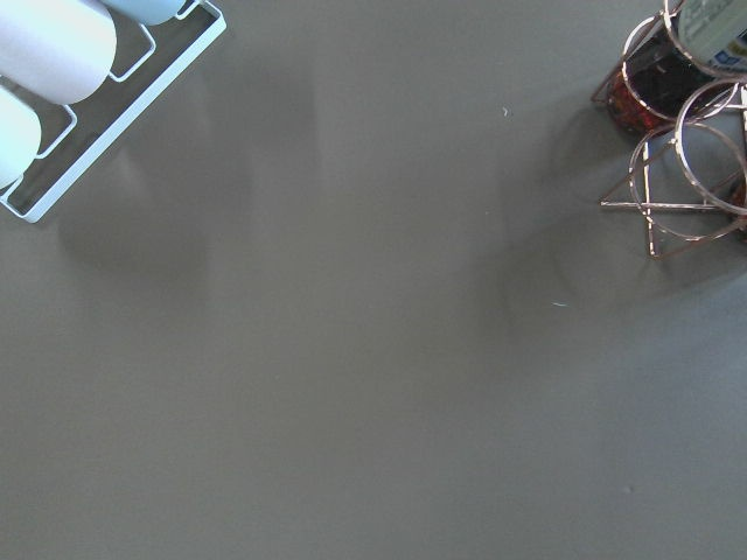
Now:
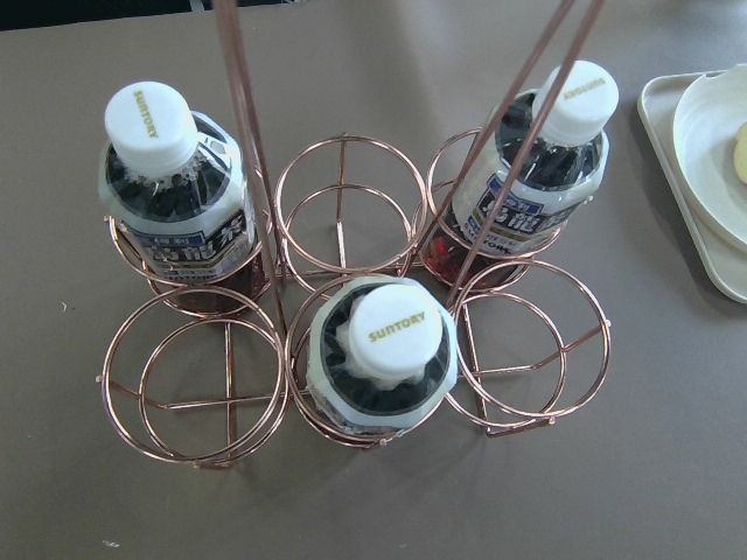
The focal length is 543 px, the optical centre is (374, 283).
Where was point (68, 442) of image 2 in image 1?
[518, 222]
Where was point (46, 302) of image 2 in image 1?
[489, 106]
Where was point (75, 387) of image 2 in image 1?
[519, 179]
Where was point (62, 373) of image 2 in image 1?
[508, 166]
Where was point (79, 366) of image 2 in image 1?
[522, 162]
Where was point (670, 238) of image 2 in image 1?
out of view
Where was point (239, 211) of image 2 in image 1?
out of view
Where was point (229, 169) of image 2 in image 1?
out of view
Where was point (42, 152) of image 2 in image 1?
out of view
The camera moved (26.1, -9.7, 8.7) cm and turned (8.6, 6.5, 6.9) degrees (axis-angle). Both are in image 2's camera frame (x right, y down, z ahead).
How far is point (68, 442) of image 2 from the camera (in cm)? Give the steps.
Same point in image 1: (518, 222)
Lens distortion: small
Corrected for the turn = (518, 222) rotated by (-8.6, -6.5, -6.9) degrees = (450, 291)
Disparity in x = 450 - 68 = 382 px
Pixels from centre = 450 - 374 = 76 px
Depth = (focal length · move right - pixels from centre · move ahead) / disparity = (543 · 26.1 - 76 · 8.7) / 382 = (14172.3 - 661.2) / 382 = 13511.1 / 382 = 35.4 cm
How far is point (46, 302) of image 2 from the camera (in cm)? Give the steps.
Same point in image 1: (489, 106)
Lens distortion: small
Corrected for the turn = (489, 106) rotated by (-8.6, -6.5, -6.9) degrees = (407, 186)
Disparity in x = 407 - 46 = 361 px
Pixels from centre = 407 - 374 = 33 px
Depth = (focal length · move right - pixels from centre · move ahead) / disparity = (543 · 26.1 - 33 · 8.7) / 361 = (14172.3 - 287.1) / 361 = 13885.2 / 361 = 38.5 cm
